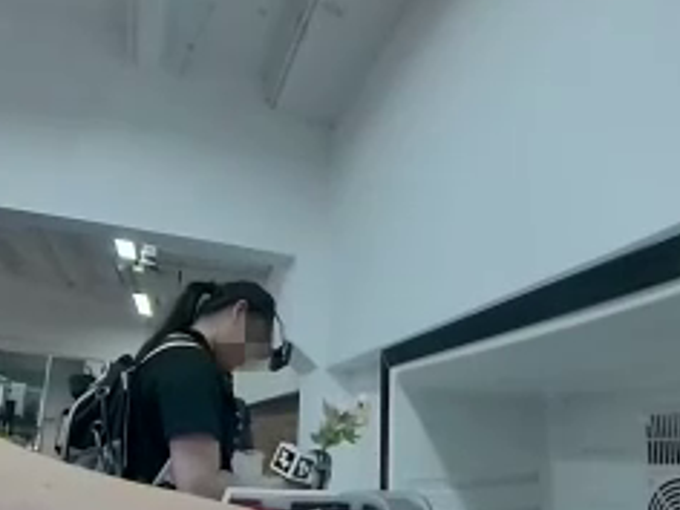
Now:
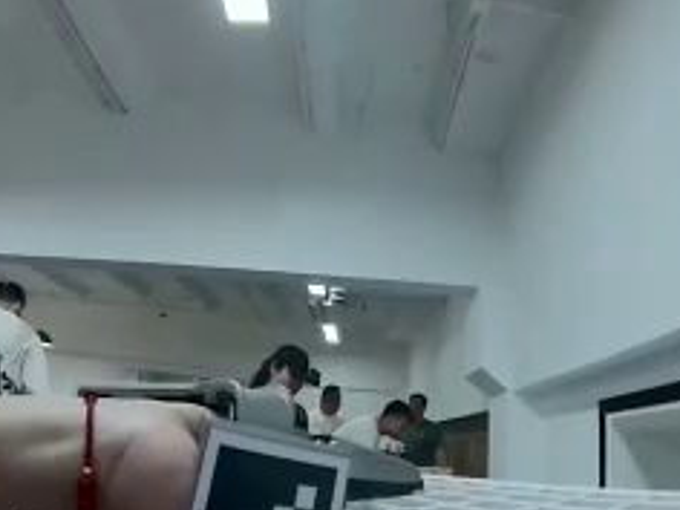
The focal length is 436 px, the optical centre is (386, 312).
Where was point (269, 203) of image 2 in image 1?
[72, 139]
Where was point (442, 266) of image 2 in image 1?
[262, 231]
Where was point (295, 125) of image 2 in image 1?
[117, 56]
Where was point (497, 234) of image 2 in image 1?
[320, 203]
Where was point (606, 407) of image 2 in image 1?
[389, 359]
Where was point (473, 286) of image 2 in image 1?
[292, 256]
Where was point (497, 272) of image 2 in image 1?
[316, 242]
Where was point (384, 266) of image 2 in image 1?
[205, 226]
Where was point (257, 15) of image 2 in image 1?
out of view
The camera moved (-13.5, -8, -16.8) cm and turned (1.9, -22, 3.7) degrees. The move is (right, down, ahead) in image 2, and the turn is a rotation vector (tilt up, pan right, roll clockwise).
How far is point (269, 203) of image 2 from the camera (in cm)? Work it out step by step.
In image 1: (72, 139)
Lens distortion: too large to triangulate
Depth ≈ 264.3 cm
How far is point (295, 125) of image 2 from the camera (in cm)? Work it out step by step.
In image 1: (117, 56)
Lens distortion: too large to triangulate
Depth ≈ 279.1 cm
